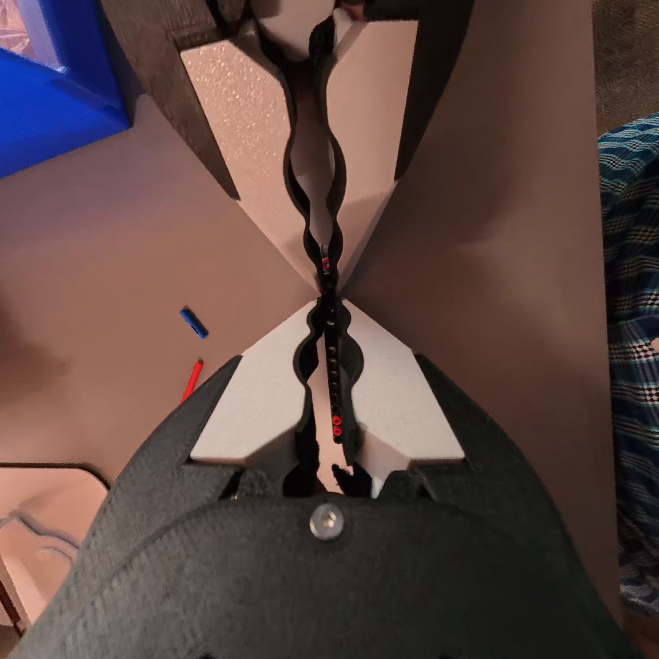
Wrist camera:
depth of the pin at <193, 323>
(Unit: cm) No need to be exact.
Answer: 19 cm.
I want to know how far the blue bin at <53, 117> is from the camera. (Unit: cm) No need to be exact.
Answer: 14 cm.
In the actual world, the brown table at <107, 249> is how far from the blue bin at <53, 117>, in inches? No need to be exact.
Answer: 3 in.
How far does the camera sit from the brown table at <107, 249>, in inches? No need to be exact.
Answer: 8 in.
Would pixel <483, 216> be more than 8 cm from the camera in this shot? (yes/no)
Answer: Yes.
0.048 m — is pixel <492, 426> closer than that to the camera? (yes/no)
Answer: No.
